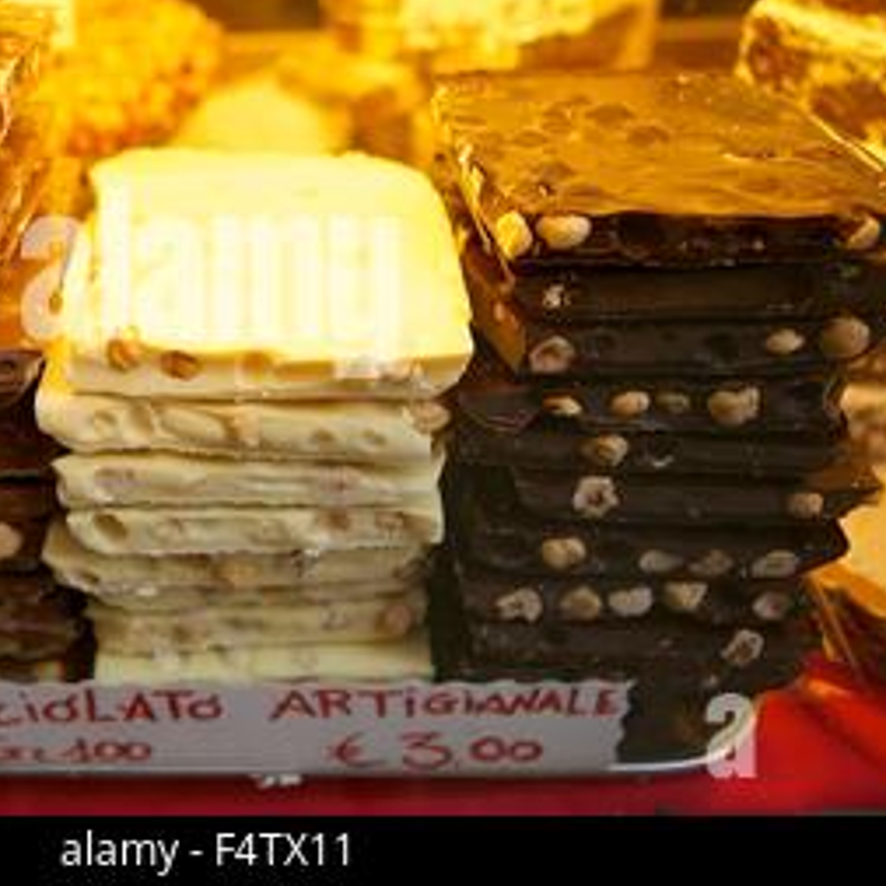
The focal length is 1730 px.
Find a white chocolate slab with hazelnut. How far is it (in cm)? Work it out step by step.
Location: (239, 425)
Edge pixels: (36, 414), (443, 428)
Span in the image = √((443 − 36)² + (428 − 414)²) = 407 px
Physical span ≈ 10.5 cm
Depth = focal length × physical span / span in the image = 1730 × 10.5 / 407 = 44.6 cm
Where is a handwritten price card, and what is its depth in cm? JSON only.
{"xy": [236, 730], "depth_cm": 49.5}
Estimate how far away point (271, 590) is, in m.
0.485
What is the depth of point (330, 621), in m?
0.492
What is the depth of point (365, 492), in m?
0.455
